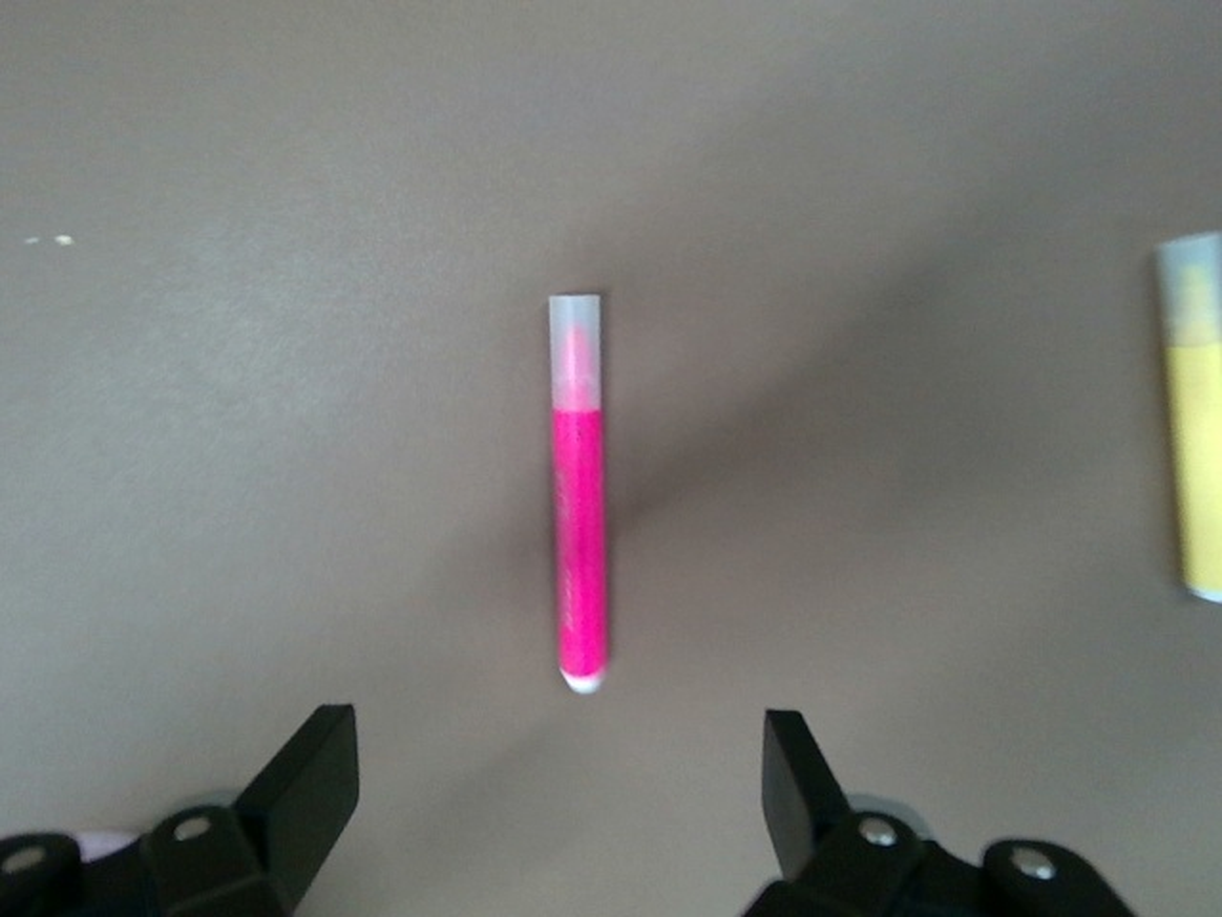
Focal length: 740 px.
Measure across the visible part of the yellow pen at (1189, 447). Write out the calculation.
True span ~ 12.7 cm
Endpoints: (1189, 237), (1189, 587)
Apparent span = 587 - 237 = 350 px
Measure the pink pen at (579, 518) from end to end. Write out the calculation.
True span ~ 13.9 cm
Endpoints: (573, 295), (584, 692)
Apparent span = sqrt((584 - 573)**2 + (692 - 295)**2) = 397 px
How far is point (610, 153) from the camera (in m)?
0.225
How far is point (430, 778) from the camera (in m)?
0.271
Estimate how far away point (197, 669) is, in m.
0.255
